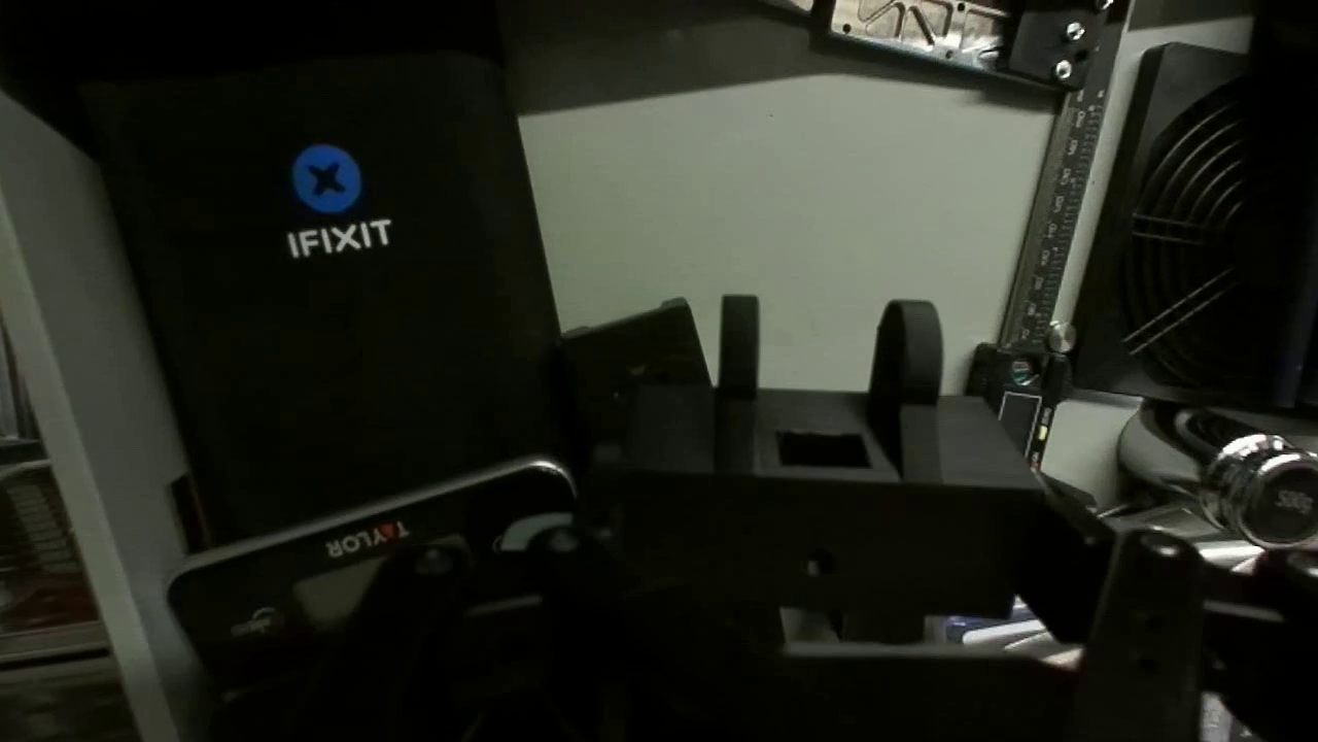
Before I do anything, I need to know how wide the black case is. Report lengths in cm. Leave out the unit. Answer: 13.3
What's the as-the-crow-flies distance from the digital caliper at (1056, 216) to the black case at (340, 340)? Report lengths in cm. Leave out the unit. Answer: 26.4
